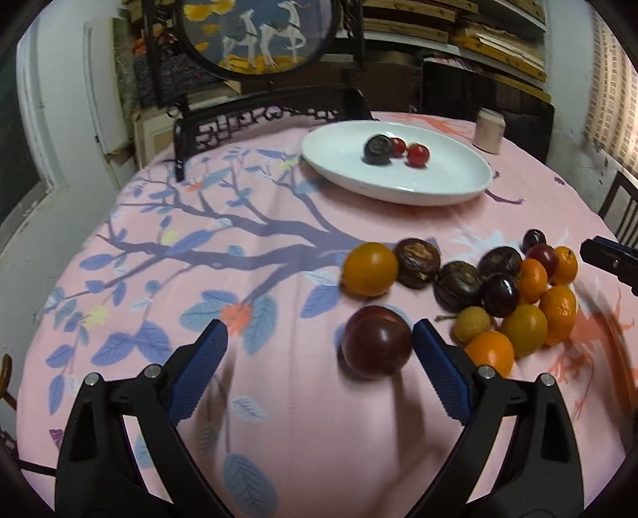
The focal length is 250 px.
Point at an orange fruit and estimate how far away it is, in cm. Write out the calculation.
Position in the image: (371, 268)
Edges: (353, 293), (387, 247)
Apparent span = sqrt((387 - 353)**2 + (293 - 247)**2) = 57 px
Real span ~ 3.7 cm
Distance = focal length * real span / apparent span = 250 * 3.7 / 57 = 16.2 cm
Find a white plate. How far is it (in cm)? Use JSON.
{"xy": [455, 175], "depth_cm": 29.3}
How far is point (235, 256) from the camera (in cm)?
20.1
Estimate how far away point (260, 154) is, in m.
0.354
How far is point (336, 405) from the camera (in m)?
0.116
